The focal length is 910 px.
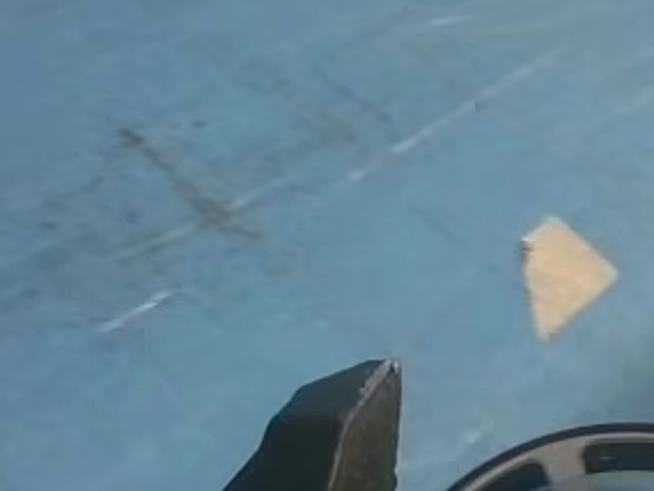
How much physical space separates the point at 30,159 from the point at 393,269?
10.5cm

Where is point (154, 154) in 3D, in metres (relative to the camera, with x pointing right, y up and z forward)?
(-0.044, 0.024, 0.254)

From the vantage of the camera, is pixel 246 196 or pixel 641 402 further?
pixel 246 196

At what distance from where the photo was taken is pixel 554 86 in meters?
0.26

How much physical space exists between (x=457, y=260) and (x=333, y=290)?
31 mm

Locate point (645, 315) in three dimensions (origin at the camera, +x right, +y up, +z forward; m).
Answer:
(0.075, -0.017, 0.205)

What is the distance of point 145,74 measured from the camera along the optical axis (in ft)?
0.91

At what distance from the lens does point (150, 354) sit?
21.1cm

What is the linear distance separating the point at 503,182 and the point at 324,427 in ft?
0.54

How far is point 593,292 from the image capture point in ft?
0.68

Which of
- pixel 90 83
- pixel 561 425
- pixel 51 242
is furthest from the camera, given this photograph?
pixel 90 83

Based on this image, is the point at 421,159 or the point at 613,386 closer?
the point at 613,386

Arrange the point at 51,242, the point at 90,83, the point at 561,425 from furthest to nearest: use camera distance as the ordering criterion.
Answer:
the point at 90,83 > the point at 51,242 > the point at 561,425

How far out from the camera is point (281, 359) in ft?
0.68

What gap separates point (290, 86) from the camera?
0.27 meters

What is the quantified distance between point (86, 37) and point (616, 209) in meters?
0.17

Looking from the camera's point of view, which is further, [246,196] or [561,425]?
[246,196]

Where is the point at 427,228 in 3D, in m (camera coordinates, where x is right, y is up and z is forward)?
(0.026, 0.004, 0.228)

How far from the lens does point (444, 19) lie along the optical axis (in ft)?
0.94

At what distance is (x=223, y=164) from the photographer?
250mm

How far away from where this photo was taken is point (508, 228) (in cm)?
22.6

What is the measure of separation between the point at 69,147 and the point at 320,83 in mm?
70

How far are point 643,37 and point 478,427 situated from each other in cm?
14.9
